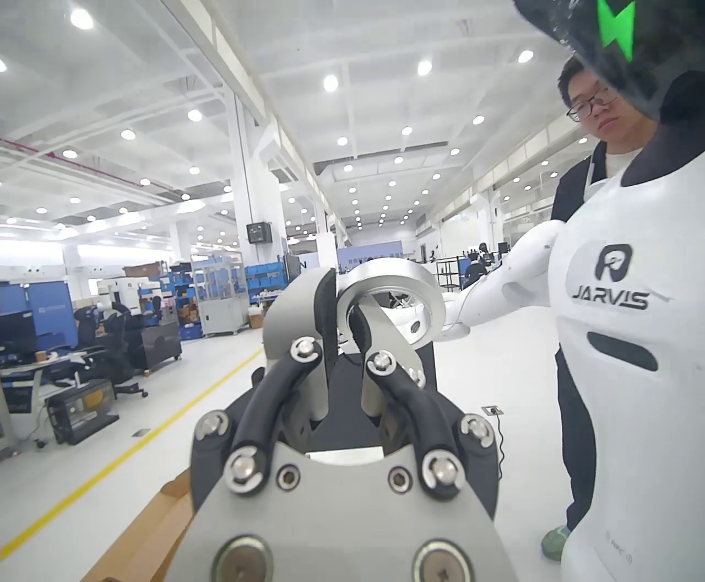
[request] Give the depth of the spot at (550, 352) relative to the camera. Give it in m. Answer in a sentence.
[reply] The spot at (550, 352) sits about 2.88 metres away.
[request] Which object has the greater depth, the spot at (293, 190) or the spot at (200, 118)? Tell me briefly.
[reply] The spot at (293, 190).
[request] The spot at (250, 317) — depth? Give it in m. Answer in a sentence.
[reply] The spot at (250, 317) sits about 6.29 metres away.
[request] What distance separates the spot at (86, 64) from the camera? Give it in m. Answer in a sentence.
[reply] The camera is 3.81 metres from the spot at (86, 64).
